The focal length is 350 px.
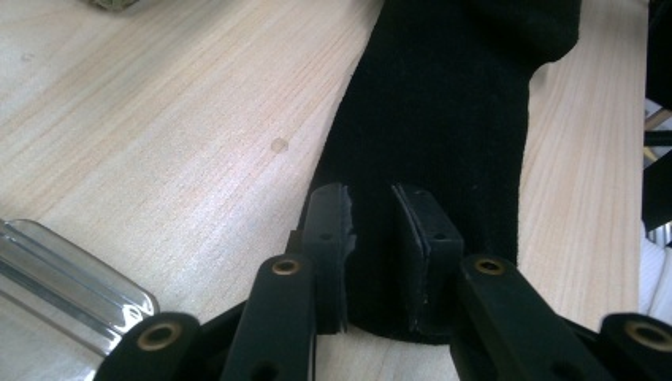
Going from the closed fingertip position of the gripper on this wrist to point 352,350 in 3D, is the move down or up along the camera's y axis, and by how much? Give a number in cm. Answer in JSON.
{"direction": "down", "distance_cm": 3.9}

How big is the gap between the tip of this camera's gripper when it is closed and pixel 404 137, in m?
0.031

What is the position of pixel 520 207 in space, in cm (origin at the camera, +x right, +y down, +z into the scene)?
(7.4, 0.7, 13.8)

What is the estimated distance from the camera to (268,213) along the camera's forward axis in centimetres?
11.1

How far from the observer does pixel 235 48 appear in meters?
0.134

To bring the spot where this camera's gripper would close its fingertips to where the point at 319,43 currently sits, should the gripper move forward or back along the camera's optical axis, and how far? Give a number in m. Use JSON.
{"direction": "forward", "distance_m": 0.034}

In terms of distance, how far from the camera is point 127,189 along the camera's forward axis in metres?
0.102

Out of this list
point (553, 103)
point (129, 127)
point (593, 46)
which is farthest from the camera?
point (593, 46)

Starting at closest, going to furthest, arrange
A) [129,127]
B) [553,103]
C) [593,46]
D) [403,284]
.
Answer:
[403,284] → [129,127] → [553,103] → [593,46]

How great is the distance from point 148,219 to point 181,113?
3.9 cm

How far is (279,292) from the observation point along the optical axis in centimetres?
6.2

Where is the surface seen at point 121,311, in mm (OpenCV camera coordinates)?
(-56, 31, 88)

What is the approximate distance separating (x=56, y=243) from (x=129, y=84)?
56mm

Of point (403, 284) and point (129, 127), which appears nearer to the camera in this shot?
point (403, 284)

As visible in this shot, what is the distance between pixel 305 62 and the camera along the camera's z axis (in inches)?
5.53

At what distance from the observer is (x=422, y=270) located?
0.241 feet

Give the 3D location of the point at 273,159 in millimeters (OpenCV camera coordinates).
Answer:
(-22, -11, 119)

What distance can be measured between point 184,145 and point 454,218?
9.0cm

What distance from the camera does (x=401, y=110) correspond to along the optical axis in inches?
5.10

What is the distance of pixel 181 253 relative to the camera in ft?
0.324

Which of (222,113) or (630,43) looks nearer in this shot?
(222,113)

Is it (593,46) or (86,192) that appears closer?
(86,192)

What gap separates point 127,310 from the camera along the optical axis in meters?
0.089

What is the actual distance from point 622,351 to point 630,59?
23.8 cm

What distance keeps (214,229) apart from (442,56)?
12.4cm

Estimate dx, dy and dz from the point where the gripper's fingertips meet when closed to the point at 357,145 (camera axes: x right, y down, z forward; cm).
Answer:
(-0.3, -2.2, 0.1)

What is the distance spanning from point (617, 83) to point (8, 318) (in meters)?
0.283
